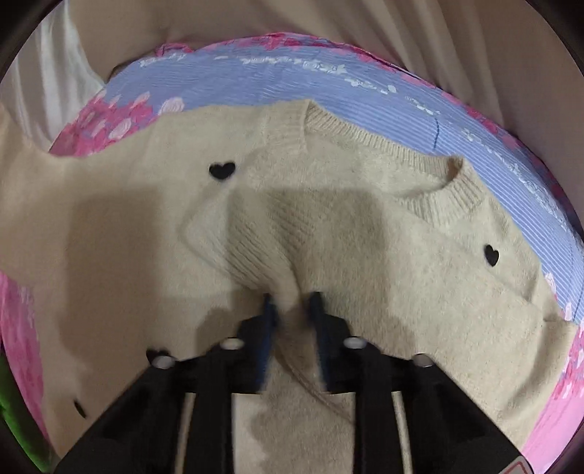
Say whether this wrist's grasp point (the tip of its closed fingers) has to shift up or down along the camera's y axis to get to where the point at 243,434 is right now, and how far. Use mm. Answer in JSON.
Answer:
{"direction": "down", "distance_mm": 74}

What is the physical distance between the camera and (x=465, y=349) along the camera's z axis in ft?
0.342

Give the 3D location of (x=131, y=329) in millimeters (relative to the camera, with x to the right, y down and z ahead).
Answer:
(-109, 56, 116)

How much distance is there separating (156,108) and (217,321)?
0.877 feet

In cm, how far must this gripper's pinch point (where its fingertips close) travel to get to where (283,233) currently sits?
4.4

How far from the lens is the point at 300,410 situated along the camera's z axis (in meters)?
0.101

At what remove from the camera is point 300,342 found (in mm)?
114

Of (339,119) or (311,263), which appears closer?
(311,263)

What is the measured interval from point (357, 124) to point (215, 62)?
0.829 feet

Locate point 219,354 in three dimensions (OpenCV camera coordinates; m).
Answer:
(-0.025, 0.038, 0.070)

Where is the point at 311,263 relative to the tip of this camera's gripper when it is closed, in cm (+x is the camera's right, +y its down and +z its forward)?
(0.9, -2.7, -0.4)

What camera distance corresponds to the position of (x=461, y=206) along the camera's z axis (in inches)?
5.38

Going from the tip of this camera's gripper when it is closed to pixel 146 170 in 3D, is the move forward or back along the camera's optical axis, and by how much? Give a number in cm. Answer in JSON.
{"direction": "forward", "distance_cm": 2.8}

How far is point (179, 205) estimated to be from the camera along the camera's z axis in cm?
14.4

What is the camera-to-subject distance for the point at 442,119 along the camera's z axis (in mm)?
197

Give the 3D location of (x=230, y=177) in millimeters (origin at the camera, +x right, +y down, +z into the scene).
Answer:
(-43, -47, 148)

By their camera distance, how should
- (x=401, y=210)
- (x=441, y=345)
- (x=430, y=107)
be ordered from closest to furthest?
(x=441, y=345) → (x=401, y=210) → (x=430, y=107)

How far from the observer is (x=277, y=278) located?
4.85 inches

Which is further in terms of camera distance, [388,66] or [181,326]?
[388,66]

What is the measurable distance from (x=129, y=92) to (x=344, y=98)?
35.0cm

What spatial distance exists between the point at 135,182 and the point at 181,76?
221 millimetres

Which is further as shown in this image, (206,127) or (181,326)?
(206,127)

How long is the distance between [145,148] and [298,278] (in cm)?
18.2

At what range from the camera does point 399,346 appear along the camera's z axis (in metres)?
0.109

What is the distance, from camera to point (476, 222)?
0.438 feet

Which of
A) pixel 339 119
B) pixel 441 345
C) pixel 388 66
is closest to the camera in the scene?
pixel 441 345
